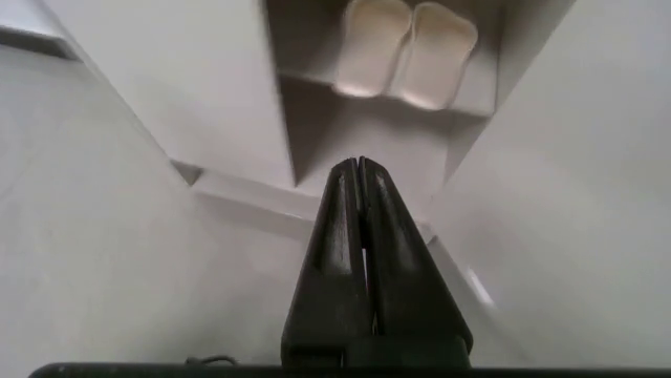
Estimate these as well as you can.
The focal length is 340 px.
Measured from the camera, the point at x=410, y=49 is 20.5 inches away.
The range from the camera to the point at x=177, y=154 is 27.1 inches.
For the point at x=215, y=53 versus the point at x=577, y=147, closer to the camera is the point at x=577, y=147.
